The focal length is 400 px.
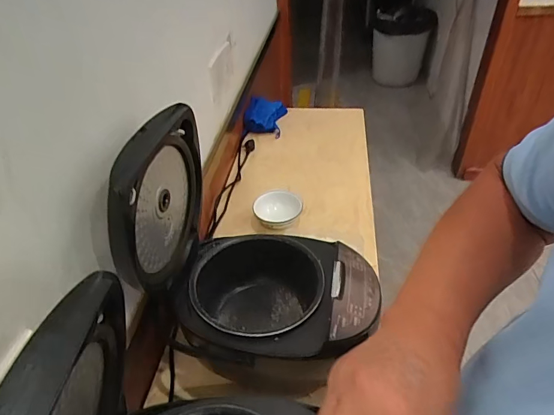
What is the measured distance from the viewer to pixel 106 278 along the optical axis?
330 millimetres

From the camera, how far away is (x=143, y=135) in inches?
19.74

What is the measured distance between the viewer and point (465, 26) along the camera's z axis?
6.470 ft

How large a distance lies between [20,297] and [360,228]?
2.380ft

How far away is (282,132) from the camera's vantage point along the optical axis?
1.340 metres

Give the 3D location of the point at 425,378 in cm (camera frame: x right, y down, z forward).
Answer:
(10.0, 11.4, 26.9)

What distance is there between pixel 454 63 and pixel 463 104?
276mm

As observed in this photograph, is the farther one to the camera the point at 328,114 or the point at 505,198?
the point at 328,114

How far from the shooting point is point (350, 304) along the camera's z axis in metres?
0.566

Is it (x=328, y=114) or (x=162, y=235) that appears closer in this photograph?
(x=162, y=235)

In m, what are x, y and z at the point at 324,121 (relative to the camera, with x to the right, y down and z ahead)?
(0.165, -0.298, 1.391)

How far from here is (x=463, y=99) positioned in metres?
2.273

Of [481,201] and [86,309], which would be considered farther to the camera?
[481,201]

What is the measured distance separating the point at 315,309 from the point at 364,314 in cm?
6.9

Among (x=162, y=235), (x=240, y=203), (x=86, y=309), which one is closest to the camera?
(x=86, y=309)

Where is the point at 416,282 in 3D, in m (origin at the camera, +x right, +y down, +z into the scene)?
(0.126, 0.068, 0.364)

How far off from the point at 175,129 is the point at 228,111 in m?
0.695

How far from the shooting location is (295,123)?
1.382 m

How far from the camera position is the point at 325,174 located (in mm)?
1188

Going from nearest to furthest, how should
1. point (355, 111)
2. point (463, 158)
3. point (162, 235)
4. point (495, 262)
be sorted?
1. point (495, 262)
2. point (162, 235)
3. point (355, 111)
4. point (463, 158)

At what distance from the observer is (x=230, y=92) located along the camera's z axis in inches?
46.04

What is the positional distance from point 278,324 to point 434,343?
1.357ft

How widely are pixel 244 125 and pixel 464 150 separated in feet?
5.405
